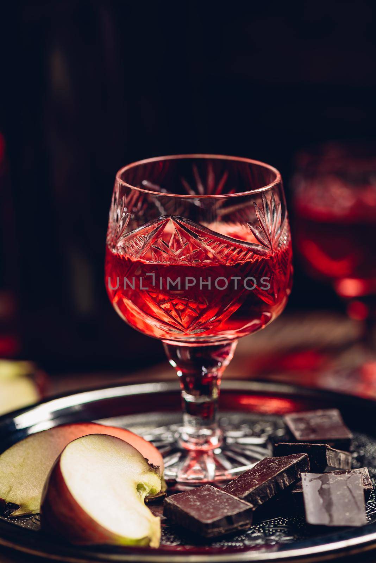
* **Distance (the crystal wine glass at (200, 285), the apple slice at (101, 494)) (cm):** 8.6
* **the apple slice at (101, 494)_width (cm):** 3.7
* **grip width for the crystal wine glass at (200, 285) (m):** 0.070
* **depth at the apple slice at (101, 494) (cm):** 39.8
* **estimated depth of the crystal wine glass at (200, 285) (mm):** 436
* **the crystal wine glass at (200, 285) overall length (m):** 0.125
